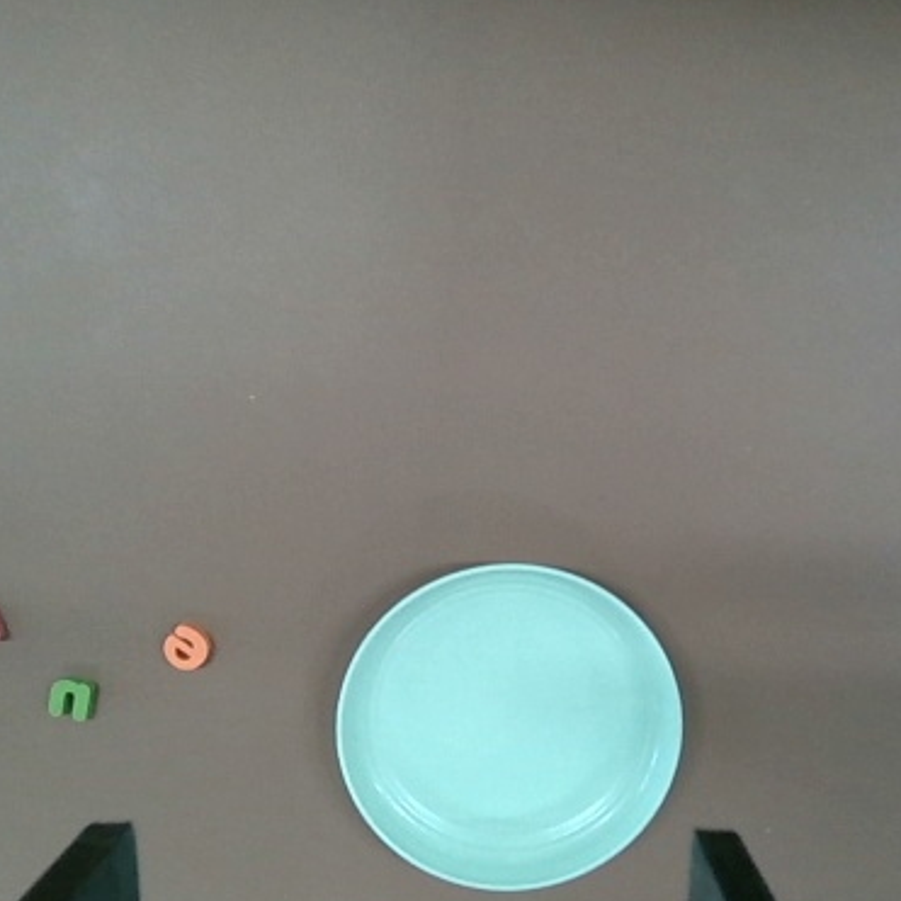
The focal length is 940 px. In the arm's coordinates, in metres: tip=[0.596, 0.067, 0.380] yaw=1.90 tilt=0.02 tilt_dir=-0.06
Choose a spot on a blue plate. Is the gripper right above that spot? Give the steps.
Blue plate: pixel (508, 705)
Spot straight below the gripper: (464, 521)
Gap right in the picture ≈ 0.025 m
Gap up in the picture ≈ -0.110 m
Picture right, in the arm's axes = (cos(yaw), sin(yaw)) = (cos(1.90), sin(1.90)) = (-0.323, 0.946)
Picture up, in the arm's axes = (-sin(yaw), cos(yaw)) = (-0.946, -0.323)
Move = gap right × picture right + gap up × picture up = 0.025 × (-0.323, 0.946) + (-0.110) × (-0.946, -0.323) = (0.096, 0.059) m
New position = tip + move = (0.596, 0.067) + (0.096, 0.059) = (0.692, 0.126) m
Length of the move = √(0.096² + 0.059²) = 0.113 m
Lined up (within 0.02 m)? 0.113 ≥ 0.02, so no
